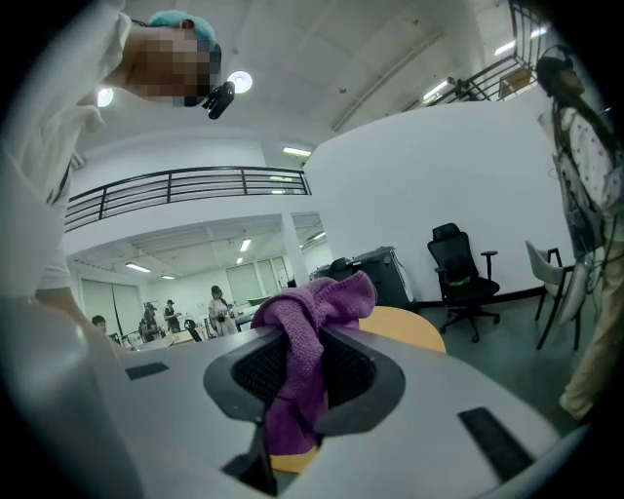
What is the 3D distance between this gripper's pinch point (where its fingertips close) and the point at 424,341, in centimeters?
59.0

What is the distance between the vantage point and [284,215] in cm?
298.7

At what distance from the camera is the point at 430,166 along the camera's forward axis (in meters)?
1.40

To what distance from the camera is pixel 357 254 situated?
105.22 inches

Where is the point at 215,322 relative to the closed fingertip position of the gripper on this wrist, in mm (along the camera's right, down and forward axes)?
(-1655, 1208, 2129)

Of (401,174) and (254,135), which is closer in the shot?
(401,174)

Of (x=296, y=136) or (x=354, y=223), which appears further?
(x=296, y=136)

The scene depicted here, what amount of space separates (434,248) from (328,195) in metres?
2.23

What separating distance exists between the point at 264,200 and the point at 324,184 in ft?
4.31

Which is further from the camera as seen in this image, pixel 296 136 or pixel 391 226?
pixel 296 136

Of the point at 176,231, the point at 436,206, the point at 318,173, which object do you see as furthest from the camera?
the point at 318,173

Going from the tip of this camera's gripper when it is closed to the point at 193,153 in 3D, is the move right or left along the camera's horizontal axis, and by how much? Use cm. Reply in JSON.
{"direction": "left", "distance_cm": 259.8}

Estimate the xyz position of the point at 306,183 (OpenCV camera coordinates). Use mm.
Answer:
(-53, -1789, 3637)

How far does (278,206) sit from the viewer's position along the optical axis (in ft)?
9.72

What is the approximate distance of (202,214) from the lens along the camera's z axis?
2.18 meters

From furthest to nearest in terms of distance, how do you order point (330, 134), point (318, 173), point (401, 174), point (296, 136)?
point (330, 134), point (296, 136), point (318, 173), point (401, 174)

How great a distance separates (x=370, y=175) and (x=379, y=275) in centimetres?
160.9

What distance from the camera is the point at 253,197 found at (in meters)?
2.71

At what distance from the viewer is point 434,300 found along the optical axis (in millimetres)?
1641

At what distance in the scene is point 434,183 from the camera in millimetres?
1420

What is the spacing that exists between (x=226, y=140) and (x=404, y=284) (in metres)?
4.83

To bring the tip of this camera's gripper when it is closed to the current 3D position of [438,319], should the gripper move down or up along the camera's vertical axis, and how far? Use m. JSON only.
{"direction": "down", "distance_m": 0.754}

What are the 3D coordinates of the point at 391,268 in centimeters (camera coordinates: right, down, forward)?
(98.8, 19.8, 161.2)

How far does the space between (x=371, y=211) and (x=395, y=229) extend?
485mm

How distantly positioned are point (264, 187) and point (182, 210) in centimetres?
170.7

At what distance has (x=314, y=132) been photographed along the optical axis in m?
4.39

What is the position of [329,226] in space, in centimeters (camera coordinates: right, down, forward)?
(44.5, -55.5, 316.1)
